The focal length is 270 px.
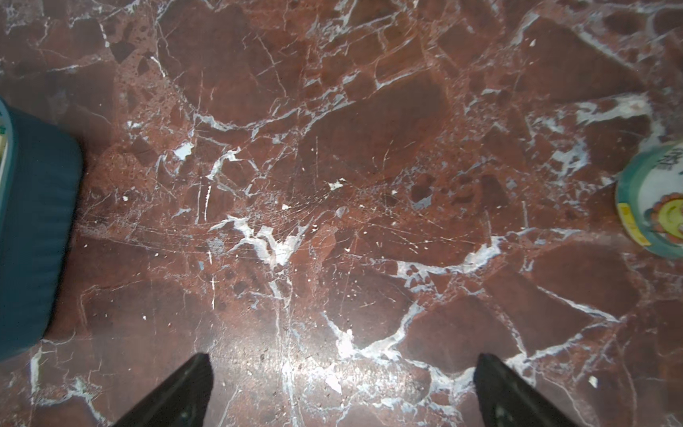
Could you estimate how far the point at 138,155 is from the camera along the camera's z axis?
27.2cm

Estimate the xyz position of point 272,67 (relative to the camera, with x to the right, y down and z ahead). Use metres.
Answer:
(-0.066, -0.130, 0.255)

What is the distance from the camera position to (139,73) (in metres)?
0.28

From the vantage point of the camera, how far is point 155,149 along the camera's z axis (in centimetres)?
26.9

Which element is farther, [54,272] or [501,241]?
[54,272]

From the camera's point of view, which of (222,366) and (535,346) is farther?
(222,366)

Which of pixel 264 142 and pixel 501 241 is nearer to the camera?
pixel 501 241

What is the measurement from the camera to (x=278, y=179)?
0.25 meters

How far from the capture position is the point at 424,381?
220 millimetres

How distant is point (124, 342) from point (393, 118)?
12.86 inches

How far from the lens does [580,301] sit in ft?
0.68

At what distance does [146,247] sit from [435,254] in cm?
27.5

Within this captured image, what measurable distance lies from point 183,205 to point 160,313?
0.325 feet

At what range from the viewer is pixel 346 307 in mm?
232

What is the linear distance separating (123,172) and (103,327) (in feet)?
0.48

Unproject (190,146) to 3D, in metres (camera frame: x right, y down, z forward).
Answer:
(-0.149, -0.061, 0.263)

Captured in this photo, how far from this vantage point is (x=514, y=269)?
214 mm
